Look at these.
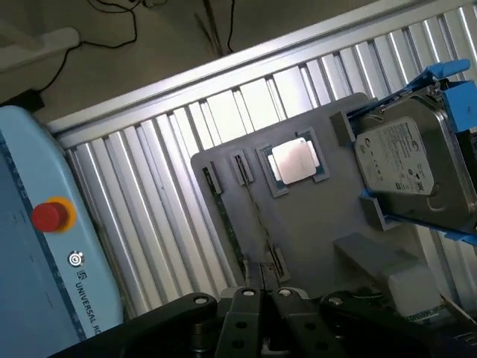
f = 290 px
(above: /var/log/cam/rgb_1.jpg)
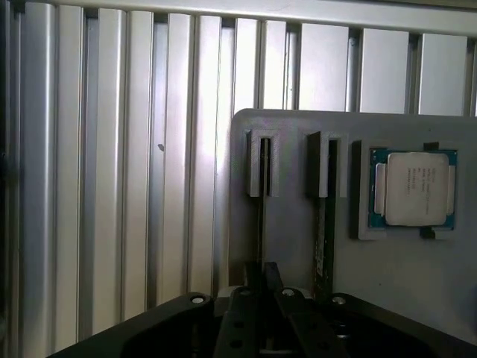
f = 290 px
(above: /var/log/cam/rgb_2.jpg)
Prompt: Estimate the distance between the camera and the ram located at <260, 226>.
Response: 17.3 cm

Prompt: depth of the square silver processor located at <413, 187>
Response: 16.8 cm

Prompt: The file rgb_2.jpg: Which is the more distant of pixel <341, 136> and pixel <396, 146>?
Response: pixel <396, 146>

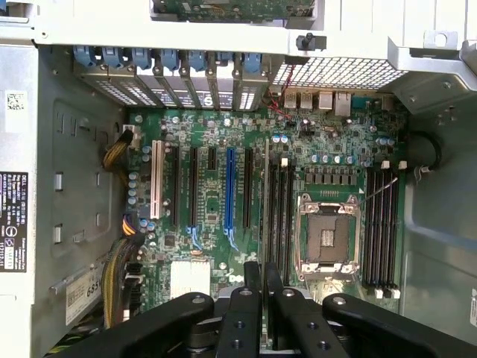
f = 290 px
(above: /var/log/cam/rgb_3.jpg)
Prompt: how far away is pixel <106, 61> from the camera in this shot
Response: 21.3 cm

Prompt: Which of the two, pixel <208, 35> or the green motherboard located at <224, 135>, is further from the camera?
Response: the green motherboard located at <224, 135>

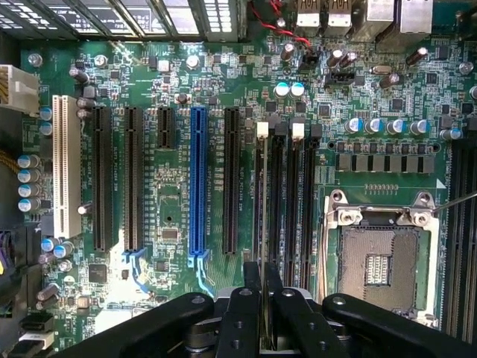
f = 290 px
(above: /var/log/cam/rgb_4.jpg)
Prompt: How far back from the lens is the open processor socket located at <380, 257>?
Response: 18.7 cm

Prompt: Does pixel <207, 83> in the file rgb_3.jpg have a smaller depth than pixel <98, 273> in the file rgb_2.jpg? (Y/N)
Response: N

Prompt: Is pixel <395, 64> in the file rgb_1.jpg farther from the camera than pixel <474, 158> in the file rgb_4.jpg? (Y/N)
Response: Y

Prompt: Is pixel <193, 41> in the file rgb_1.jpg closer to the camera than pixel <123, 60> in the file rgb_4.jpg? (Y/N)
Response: N

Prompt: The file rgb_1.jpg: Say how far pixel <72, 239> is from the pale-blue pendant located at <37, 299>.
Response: 8.1 cm

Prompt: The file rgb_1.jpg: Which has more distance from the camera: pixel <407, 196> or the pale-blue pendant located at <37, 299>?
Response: the pale-blue pendant located at <37, 299>

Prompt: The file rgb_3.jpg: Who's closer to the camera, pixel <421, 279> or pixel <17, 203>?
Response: pixel <17, 203>

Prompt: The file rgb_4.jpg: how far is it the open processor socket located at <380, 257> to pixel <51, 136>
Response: 22.4 cm

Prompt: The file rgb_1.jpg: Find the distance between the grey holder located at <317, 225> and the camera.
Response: 32.6 cm

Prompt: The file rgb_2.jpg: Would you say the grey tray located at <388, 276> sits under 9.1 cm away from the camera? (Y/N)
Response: N

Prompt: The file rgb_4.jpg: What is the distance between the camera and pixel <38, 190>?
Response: 18.8 cm

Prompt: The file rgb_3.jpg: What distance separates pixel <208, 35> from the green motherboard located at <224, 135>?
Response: 15.9 cm

